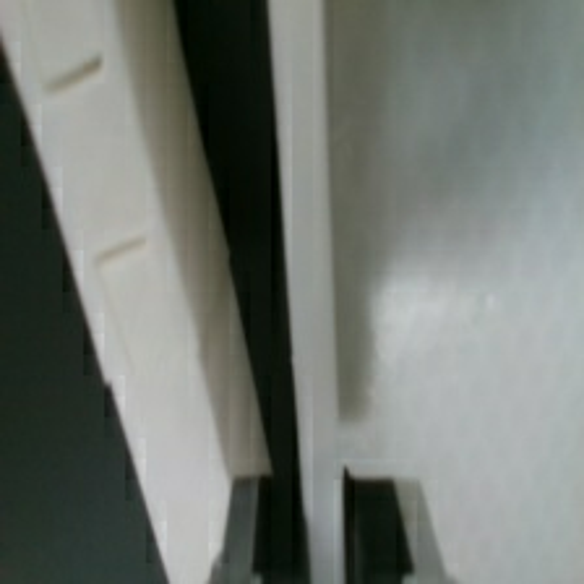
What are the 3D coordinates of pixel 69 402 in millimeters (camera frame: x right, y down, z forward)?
(-68, 20, 124)

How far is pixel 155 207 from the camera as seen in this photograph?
0.259 ft

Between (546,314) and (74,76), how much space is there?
4.57 inches

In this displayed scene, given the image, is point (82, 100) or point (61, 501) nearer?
point (82, 100)

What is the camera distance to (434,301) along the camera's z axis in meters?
0.113

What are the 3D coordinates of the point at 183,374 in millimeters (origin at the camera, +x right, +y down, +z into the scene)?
(-24, 10, 88)

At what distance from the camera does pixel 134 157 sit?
77mm

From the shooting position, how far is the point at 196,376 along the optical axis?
0.287ft

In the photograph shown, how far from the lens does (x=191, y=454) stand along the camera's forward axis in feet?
0.304

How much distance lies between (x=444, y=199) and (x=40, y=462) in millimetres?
129

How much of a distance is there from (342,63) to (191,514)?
7.0cm

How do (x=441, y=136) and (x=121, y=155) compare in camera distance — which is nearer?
(x=121, y=155)

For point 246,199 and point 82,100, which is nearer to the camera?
point 82,100

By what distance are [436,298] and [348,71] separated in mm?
42

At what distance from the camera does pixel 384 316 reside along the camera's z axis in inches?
4.51

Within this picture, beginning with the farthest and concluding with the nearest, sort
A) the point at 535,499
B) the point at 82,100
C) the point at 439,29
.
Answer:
1. the point at 535,499
2. the point at 439,29
3. the point at 82,100

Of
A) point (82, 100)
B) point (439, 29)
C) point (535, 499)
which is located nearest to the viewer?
point (82, 100)

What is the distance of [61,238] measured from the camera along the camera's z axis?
0.366 feet

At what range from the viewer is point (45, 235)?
0.112m

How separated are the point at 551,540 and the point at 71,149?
14.5 centimetres

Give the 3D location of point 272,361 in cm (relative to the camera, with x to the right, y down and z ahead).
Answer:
(-0.7, 1.2, 11.9)

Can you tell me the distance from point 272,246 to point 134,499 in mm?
66

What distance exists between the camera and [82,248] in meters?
0.082
